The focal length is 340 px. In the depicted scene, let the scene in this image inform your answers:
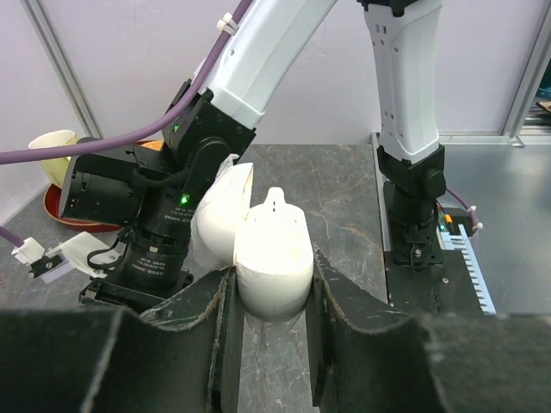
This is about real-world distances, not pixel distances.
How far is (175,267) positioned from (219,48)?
20.2cm

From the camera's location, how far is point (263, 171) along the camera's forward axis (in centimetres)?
71.0

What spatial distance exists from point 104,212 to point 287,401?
0.269 m

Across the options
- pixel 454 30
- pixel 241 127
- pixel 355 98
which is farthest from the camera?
pixel 355 98

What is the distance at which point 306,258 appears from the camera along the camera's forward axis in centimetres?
10.3

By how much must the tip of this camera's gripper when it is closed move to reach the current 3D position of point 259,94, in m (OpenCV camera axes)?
(-0.016, -0.114, 0.134)

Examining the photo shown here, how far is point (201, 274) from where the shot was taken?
0.504 meters

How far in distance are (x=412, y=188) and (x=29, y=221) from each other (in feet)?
2.268

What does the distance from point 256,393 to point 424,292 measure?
0.814ft

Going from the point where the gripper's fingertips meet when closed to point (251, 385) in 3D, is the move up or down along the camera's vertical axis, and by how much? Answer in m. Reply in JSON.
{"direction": "down", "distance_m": 0.181}

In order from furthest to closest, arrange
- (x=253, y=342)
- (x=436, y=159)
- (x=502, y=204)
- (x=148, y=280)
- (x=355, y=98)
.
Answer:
1. (x=355, y=98)
2. (x=502, y=204)
3. (x=436, y=159)
4. (x=253, y=342)
5. (x=148, y=280)

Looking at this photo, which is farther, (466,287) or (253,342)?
(466,287)

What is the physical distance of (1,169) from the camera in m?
0.671

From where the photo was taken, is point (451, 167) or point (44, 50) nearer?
point (451, 167)

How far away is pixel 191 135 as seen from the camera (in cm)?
27.1

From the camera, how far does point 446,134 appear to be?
754mm

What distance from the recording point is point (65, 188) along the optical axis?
10.35 inches

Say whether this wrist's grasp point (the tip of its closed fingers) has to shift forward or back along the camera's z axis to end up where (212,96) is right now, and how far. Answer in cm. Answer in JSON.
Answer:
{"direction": "forward", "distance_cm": 11.8}

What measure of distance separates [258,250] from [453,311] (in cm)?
40.8

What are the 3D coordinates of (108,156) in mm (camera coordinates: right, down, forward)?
(-135, -41, 263)

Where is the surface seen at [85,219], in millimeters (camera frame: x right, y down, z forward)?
(-159, 10, 273)

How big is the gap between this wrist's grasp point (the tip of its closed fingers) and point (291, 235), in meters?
0.040

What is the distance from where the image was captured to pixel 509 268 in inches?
18.33

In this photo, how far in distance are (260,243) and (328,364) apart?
45 mm

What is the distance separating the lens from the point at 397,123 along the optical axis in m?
0.405

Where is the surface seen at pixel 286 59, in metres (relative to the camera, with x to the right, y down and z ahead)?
(0.005, -0.123, 0.280)

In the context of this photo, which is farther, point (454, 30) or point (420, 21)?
point (454, 30)
